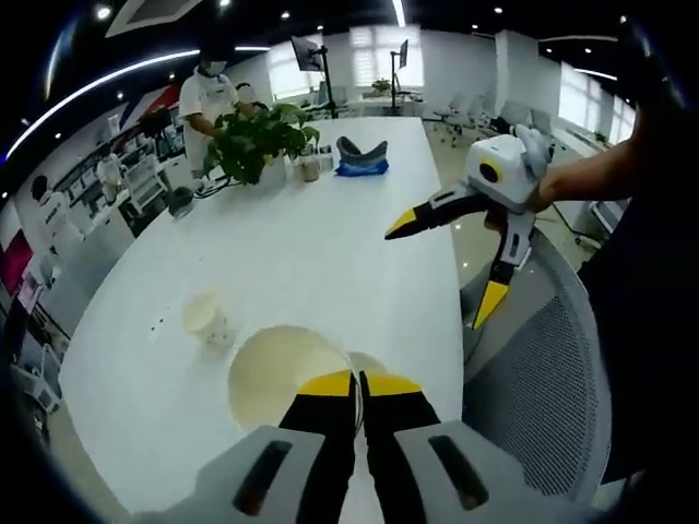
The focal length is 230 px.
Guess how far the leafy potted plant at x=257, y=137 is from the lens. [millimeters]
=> Measured from the camera, the leafy potted plant at x=257, y=137 is 575 millimeters away.
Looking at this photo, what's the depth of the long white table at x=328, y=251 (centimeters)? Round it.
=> The camera is separated from the long white table at x=328, y=251 by 49 centimeters.
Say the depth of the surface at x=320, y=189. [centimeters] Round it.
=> The depth of the surface at x=320, y=189 is 70 centimeters.
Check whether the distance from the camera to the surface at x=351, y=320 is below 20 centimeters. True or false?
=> false
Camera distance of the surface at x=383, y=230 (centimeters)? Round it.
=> The z-distance from the camera to the surface at x=383, y=230 is 52 centimeters.
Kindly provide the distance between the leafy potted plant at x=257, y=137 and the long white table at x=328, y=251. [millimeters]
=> The segment joining the leafy potted plant at x=257, y=137 and the long white table at x=328, y=251 has a length of 432 millimeters.
